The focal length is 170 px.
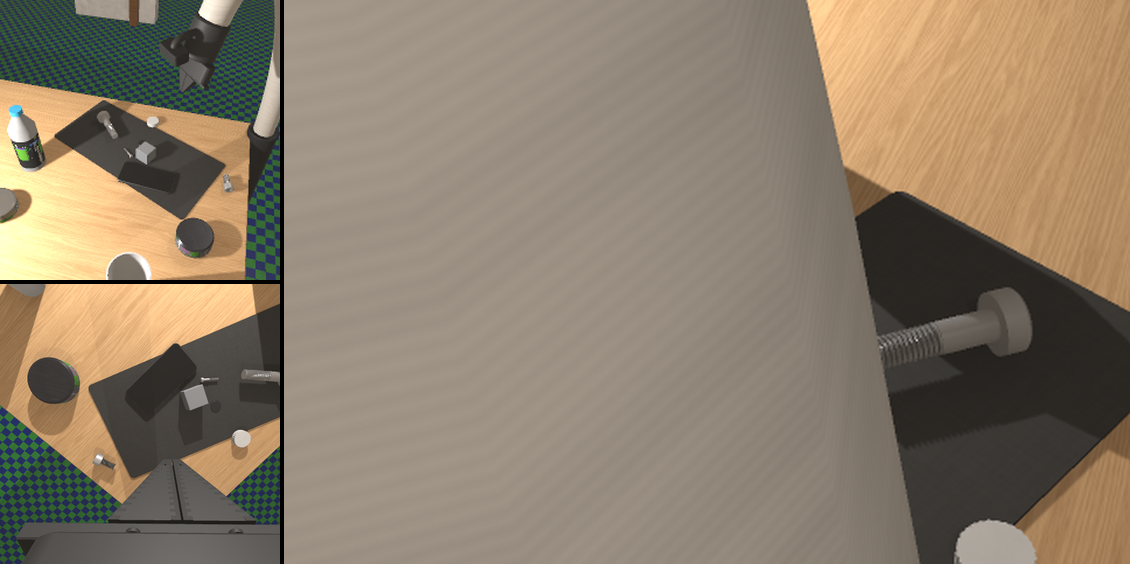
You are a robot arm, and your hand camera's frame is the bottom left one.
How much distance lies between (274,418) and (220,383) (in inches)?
5.93

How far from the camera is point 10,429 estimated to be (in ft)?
3.572

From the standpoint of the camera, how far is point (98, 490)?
113.4 centimetres

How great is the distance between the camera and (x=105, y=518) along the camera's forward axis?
116.5cm

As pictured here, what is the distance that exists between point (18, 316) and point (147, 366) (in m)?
0.259

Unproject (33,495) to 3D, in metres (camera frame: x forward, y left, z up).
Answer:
(1.153, 0.653, -0.440)

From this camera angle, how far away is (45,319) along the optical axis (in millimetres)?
354

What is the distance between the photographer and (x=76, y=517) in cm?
117.0

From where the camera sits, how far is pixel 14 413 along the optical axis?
0.387 meters

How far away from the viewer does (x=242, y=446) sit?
364 millimetres

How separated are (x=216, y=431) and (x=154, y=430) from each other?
0.453ft

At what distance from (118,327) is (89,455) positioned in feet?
0.895

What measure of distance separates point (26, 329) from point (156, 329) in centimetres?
25.1

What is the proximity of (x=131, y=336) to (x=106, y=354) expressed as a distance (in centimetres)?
6.2

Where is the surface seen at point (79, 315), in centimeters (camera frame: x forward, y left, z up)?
(35.0, 11.5, 21.1)

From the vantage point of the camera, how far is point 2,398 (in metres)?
0.383

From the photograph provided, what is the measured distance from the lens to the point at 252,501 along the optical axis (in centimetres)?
111.1

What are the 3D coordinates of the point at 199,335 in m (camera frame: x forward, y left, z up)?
(0.346, -0.123, 0.182)
